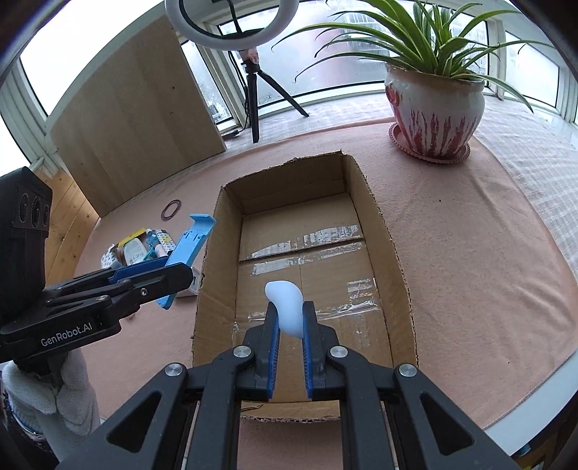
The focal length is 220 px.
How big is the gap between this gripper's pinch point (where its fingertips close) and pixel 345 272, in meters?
0.114

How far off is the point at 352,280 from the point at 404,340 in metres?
0.091

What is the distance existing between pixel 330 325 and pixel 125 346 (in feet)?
1.044

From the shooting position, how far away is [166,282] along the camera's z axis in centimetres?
12.1

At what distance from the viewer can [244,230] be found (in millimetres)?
298

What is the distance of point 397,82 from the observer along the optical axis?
204mm

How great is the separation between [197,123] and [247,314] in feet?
1.446

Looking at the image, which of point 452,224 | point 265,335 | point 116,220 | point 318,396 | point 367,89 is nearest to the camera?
point 318,396

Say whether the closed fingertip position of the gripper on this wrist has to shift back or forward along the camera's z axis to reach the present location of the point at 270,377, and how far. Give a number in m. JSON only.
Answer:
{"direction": "back", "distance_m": 0.060}

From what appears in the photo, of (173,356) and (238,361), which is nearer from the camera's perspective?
(238,361)

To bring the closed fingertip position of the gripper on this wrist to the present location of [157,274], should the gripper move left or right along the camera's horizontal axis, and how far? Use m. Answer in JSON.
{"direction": "left", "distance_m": 0.082}

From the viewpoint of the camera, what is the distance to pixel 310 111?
478 mm

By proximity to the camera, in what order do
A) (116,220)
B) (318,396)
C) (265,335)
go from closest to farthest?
1. (318,396)
2. (265,335)
3. (116,220)

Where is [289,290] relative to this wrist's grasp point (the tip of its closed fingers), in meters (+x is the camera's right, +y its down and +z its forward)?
(-0.001, -0.013, 0.004)

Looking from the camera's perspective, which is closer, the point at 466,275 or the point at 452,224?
the point at 466,275

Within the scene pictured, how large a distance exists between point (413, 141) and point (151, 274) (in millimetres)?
366

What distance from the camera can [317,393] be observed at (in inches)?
2.54

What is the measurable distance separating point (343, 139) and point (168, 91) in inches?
15.79

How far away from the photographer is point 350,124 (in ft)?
1.261

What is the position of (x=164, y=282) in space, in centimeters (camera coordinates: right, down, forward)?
(-7.6, 1.9, 12.0)

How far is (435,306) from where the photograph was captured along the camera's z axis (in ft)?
0.594

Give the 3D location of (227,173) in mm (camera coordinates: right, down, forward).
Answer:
(-122, -152, 408)

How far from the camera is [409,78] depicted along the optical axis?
18.5cm

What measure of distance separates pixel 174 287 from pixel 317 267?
0.152m

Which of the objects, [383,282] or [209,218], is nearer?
[209,218]

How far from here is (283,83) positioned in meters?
0.475

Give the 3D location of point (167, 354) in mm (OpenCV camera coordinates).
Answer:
(-159, 135, 235)
